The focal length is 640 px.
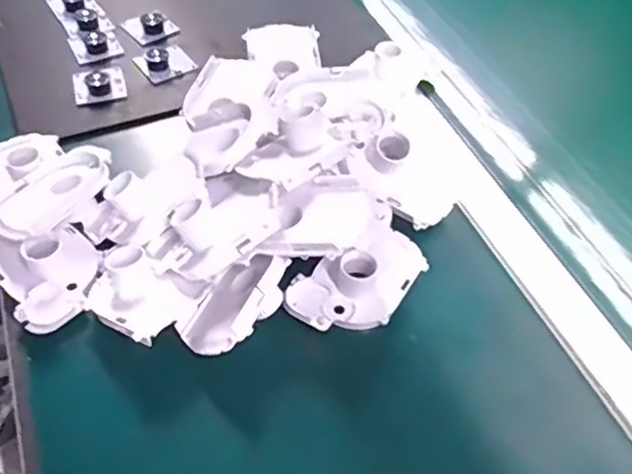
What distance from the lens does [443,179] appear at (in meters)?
0.515

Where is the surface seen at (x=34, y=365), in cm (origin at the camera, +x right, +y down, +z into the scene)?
(-18.4, 8.4, 42.0)

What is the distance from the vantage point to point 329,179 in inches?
17.35

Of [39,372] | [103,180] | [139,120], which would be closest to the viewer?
[39,372]

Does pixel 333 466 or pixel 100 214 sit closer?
pixel 333 466

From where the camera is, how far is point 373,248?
46.1 centimetres

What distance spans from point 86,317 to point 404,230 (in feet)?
0.769

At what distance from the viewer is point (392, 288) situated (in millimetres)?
451

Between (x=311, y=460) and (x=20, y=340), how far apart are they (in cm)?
20.8

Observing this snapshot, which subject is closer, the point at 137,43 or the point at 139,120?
the point at 139,120

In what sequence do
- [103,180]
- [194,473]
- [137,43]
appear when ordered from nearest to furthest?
[194,473] < [103,180] < [137,43]

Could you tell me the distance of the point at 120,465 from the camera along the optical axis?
1.244 ft

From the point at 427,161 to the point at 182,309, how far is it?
0.228m

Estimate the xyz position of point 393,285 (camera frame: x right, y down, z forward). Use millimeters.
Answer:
(55, 34, 453)

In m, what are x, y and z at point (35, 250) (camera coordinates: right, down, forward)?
(-0.191, 0.009, 0.437)

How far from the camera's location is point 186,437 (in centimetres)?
38.8

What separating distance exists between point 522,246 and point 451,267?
7.6 centimetres

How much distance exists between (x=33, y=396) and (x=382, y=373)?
223mm

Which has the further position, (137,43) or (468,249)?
(137,43)

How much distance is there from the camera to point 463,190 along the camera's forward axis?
51.8 centimetres

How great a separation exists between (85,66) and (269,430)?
0.395m

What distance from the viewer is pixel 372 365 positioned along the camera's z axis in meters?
0.423

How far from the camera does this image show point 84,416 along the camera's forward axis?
398mm
